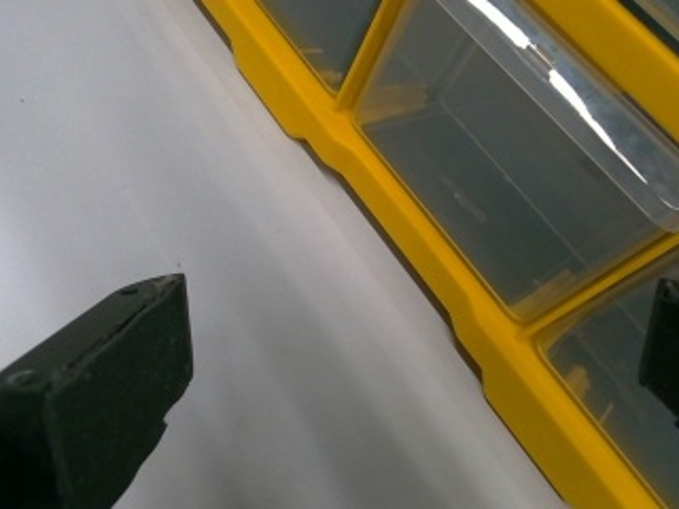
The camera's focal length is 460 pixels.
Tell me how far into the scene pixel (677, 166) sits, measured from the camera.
approximately 10.8 cm
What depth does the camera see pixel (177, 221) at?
approximately 17.2 cm
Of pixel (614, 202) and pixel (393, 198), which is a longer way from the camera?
pixel (393, 198)
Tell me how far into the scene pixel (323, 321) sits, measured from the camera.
approximately 17.1 cm
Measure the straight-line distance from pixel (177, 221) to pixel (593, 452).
approximately 16.8 cm
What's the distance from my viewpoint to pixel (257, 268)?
approximately 17.3 cm
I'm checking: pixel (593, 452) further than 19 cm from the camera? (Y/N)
N
